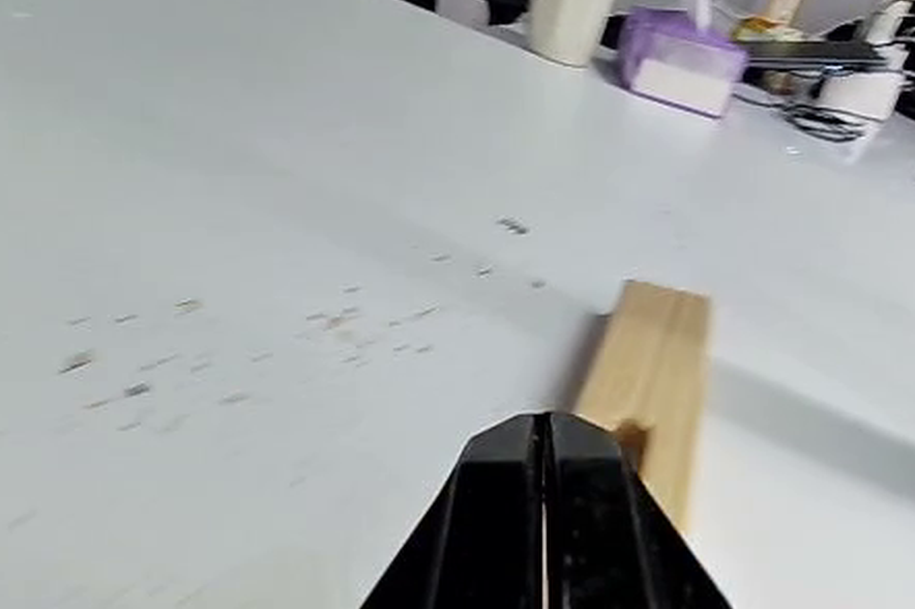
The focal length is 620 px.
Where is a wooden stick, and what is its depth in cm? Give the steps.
Pixel: (644, 388)
Edge pixels: (580, 395), (701, 412)
Size in pixels = √((701 − 580)² + (412 − 395)²) = 122 px
Real size ≈ 3.5 cm
Distance from the camera = focal length × real size / size in pixels = 620 × 3.5 / 122 = 17.8 cm
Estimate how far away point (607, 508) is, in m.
0.069
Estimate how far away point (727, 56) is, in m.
0.565
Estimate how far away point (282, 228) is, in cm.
22.8
